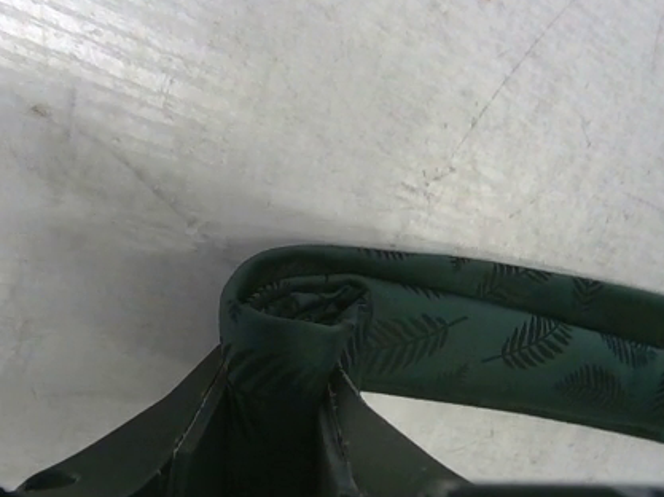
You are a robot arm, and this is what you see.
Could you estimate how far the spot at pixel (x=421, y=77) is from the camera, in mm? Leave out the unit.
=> 185
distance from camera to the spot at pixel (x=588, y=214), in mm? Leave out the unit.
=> 224
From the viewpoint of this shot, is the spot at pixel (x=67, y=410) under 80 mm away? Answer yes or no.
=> No.
